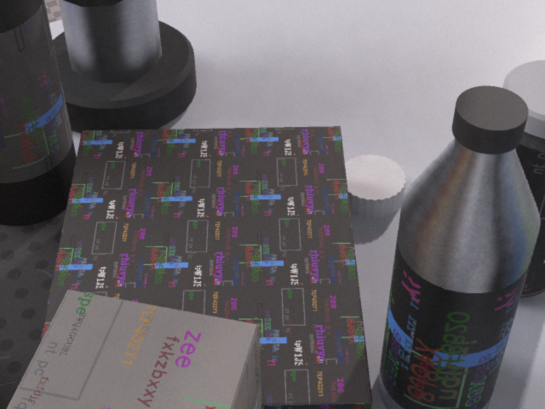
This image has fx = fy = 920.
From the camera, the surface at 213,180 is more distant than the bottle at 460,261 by 152 millimetres.
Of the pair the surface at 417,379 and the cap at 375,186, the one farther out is the cap at 375,186.
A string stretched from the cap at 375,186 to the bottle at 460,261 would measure 220 millimetres.
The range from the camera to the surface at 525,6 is 810 millimetres.
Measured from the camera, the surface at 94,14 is 633 millimetres away.
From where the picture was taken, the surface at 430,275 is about 420 millimetres away.
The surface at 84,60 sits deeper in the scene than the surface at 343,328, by 189 millimetres.
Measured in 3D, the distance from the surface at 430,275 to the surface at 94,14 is 332 millimetres.
